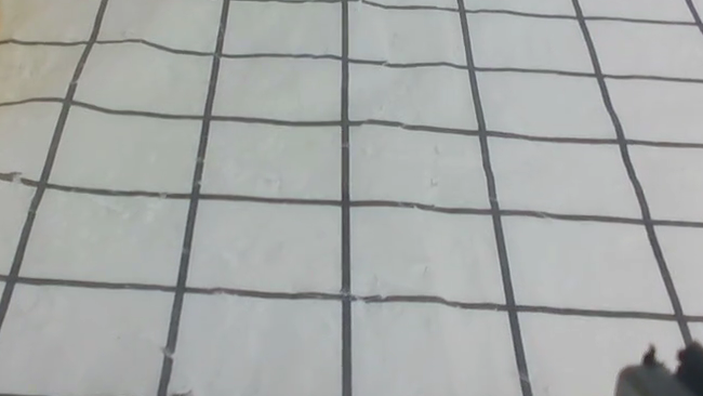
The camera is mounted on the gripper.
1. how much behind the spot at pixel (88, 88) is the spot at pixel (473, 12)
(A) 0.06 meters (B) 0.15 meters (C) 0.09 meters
A
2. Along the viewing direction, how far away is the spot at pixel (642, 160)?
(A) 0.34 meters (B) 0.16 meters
A
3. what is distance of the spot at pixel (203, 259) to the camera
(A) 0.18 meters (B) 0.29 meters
B
